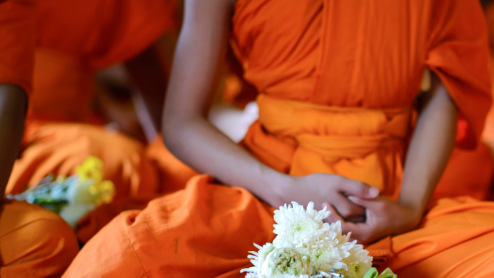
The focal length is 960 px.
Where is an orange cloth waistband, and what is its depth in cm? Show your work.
Location: (333, 140)
Edges: (249, 130), (405, 151)
Apparent size = √((405 - 249)² + (151 - 130)²) = 157 px
Real size ≈ 25.6 cm
Depth = focal length × real size / apparent size = 960 × 25.6 / 157 = 156.5 cm
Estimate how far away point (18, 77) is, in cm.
156.8
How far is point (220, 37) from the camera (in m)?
1.566
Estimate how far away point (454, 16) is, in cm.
158.7
